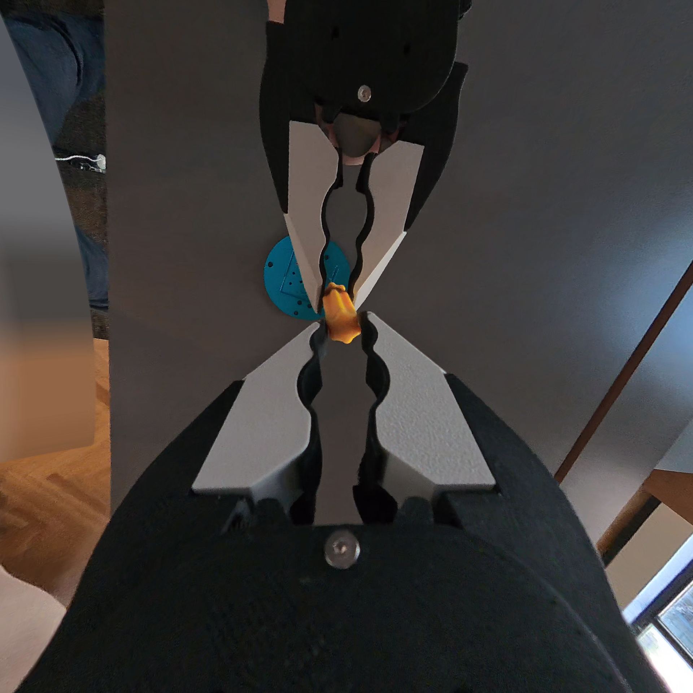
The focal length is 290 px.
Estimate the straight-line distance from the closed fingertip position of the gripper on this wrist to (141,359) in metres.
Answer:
0.235

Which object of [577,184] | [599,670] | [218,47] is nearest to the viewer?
[599,670]

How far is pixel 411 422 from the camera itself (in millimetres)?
79

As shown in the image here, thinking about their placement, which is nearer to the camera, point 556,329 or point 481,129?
point 481,129

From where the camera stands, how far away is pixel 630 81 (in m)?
0.252

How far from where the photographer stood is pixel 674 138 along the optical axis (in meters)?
0.275

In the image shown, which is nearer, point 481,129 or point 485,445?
point 485,445

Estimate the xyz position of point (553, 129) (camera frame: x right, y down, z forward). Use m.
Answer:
(0.184, -0.192, 0.258)

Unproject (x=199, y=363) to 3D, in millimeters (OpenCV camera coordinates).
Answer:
(-147, 17, 290)

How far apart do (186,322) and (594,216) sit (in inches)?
16.35

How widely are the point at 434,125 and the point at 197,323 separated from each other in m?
0.243

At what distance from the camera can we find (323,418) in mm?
336

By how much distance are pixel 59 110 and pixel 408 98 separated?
0.972 meters

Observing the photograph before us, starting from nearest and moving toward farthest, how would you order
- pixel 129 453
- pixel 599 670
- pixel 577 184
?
pixel 599 670 → pixel 577 184 → pixel 129 453

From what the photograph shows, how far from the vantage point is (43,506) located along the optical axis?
5.556 ft

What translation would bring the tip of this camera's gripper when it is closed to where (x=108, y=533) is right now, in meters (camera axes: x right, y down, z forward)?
(-0.044, 0.049, -0.097)

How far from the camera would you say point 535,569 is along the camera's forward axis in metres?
0.051

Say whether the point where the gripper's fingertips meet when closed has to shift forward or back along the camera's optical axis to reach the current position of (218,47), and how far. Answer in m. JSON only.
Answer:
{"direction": "forward", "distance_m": 0.051}

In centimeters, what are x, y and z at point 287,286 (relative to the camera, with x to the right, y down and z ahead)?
(-5.5, -5.6, 27.2)

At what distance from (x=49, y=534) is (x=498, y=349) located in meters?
2.712

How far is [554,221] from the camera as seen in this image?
0.290 metres

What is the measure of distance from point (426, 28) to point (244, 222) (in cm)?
17.8

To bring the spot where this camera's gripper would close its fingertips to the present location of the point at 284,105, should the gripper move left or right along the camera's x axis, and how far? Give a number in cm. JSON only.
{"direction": "left", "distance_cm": 2.7}

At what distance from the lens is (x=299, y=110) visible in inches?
5.25

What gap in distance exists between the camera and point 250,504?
6.3 centimetres

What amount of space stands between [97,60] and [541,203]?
4.006ft

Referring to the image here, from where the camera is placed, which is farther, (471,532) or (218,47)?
(218,47)
